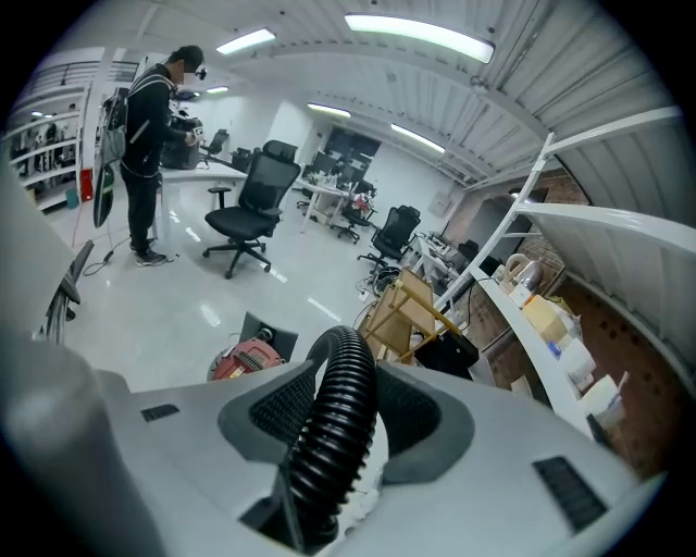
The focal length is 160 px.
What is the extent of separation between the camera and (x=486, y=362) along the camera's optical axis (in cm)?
87.1

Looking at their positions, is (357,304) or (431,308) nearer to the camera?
(431,308)

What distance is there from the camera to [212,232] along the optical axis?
5.262ft

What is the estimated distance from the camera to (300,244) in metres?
2.266

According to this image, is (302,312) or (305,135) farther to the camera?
(305,135)

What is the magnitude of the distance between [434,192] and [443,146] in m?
1.934

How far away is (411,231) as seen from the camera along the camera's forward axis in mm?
2578

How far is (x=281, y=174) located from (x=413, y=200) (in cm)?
427.7

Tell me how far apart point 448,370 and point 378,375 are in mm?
778

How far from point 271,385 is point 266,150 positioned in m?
1.826

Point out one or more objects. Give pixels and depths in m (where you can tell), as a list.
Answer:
- person (147, 143)
- hose (335, 415): 0.083 m

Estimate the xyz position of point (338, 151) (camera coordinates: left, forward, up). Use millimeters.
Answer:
(231, 4349, 4092)

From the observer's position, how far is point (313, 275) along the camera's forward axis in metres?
1.837

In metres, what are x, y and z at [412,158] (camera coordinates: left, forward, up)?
(-1.940, 3.949, 3.637)

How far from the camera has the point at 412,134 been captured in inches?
96.28

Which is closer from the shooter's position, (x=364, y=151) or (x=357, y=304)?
(x=357, y=304)

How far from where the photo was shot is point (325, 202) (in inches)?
126.67

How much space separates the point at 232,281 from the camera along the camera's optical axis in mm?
1250
